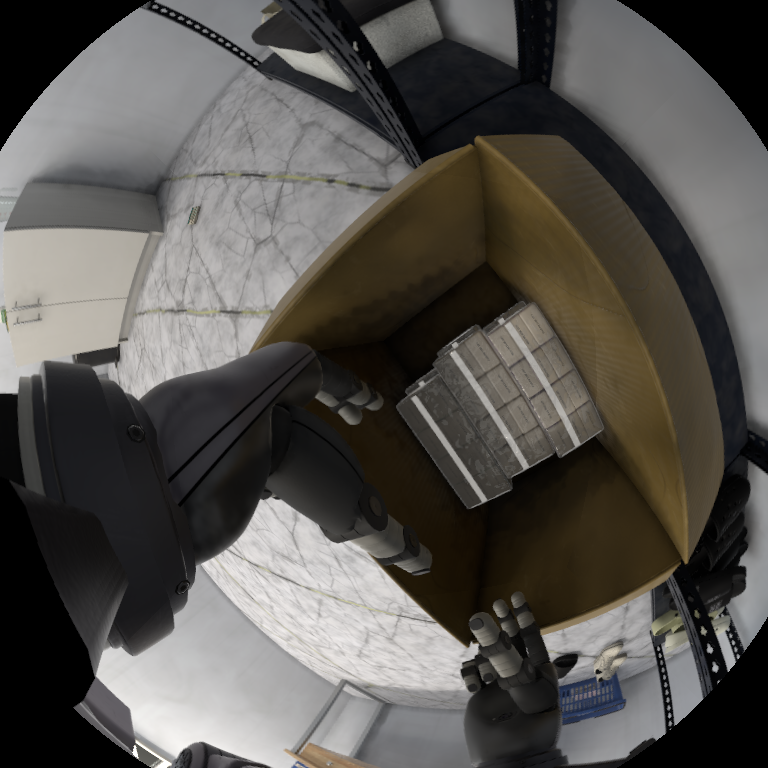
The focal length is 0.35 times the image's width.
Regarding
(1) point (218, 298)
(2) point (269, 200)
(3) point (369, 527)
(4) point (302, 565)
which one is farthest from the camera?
(4) point (302, 565)

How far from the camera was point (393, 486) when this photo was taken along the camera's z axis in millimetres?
289

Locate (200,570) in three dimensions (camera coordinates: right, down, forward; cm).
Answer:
(-142.0, 144.3, 139.8)

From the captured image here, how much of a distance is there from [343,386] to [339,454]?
2.95 inches

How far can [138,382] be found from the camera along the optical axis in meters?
1.129

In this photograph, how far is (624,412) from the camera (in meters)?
0.188

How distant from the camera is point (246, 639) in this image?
124.7 centimetres

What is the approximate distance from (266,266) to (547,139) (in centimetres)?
66.3

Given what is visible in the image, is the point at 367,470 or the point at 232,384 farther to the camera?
the point at 367,470

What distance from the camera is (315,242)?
549mm

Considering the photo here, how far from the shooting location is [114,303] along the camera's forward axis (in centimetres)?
84.1

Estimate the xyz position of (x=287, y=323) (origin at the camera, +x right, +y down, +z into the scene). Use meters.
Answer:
(-0.080, -0.050, 0.210)

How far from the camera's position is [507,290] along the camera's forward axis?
427 millimetres

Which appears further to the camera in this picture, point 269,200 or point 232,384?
point 269,200

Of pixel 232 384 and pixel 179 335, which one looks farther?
pixel 179 335

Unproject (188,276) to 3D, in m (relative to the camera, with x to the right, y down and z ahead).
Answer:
(-0.716, -0.394, 0.756)

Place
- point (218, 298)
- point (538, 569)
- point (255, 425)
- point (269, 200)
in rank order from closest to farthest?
1. point (255, 425)
2. point (538, 569)
3. point (269, 200)
4. point (218, 298)

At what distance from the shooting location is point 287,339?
238 millimetres

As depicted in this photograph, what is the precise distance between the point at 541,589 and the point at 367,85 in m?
0.650

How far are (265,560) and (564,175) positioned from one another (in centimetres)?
138.6

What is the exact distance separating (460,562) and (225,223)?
3.334ft

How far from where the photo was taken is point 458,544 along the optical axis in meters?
0.316

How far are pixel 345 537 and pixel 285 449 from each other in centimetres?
4.5
